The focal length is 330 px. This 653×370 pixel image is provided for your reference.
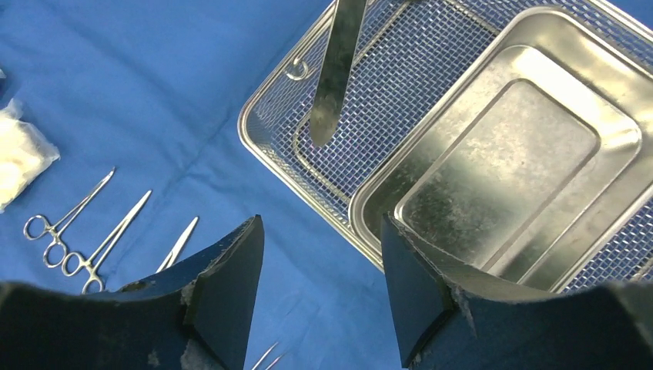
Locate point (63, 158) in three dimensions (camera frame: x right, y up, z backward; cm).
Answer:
(-28.3, 3.0, -35.7)

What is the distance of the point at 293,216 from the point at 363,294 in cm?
9.7

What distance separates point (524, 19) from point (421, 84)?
9.1 cm

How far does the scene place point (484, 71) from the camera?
30.2 cm

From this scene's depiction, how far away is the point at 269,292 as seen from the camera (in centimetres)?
31.5

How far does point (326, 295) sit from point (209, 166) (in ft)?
0.561

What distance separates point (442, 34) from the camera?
12.28 inches

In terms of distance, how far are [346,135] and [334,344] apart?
0.193 m

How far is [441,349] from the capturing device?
0.240ft

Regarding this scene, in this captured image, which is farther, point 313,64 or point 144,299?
point 313,64

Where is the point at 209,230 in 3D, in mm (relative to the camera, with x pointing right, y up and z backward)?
(-115, -44, -329)

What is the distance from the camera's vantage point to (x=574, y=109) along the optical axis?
290mm

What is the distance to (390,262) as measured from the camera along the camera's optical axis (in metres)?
0.127

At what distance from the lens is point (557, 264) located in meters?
0.276

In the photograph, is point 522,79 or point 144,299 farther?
point 522,79

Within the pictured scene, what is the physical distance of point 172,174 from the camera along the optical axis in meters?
0.339

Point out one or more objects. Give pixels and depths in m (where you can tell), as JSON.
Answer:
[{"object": "cloth", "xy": [154, 92], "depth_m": 0.350}, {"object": "flat instrument", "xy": [333, 77]}, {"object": "tray", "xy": [400, 100], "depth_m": 0.311}]

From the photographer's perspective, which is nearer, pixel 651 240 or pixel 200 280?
pixel 200 280
